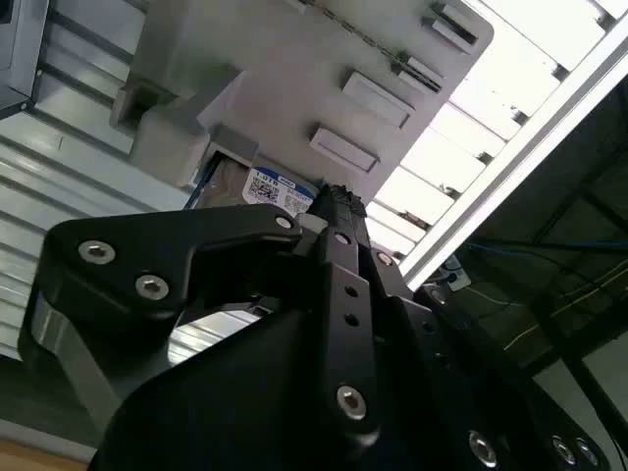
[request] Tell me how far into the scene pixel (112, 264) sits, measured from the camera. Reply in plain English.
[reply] Looking through the camera, pixel (112, 264) is about 70 mm away.
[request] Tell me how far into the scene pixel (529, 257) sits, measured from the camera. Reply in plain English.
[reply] Looking through the camera, pixel (529, 257) is about 1337 mm away.
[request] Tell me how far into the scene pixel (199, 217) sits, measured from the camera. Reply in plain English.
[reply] Looking through the camera, pixel (199, 217) is about 96 mm away.
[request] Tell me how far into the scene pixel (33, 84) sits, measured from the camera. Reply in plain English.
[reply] Looking through the camera, pixel (33, 84) is about 298 mm away.
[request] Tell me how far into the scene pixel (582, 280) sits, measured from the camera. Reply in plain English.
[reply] Looking through the camera, pixel (582, 280) is about 1375 mm away.
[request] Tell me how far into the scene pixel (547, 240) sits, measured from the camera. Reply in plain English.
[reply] Looking through the camera, pixel (547, 240) is about 1278 mm away.
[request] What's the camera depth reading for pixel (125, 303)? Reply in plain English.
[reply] Pixel (125, 303) is at a depth of 64 mm.
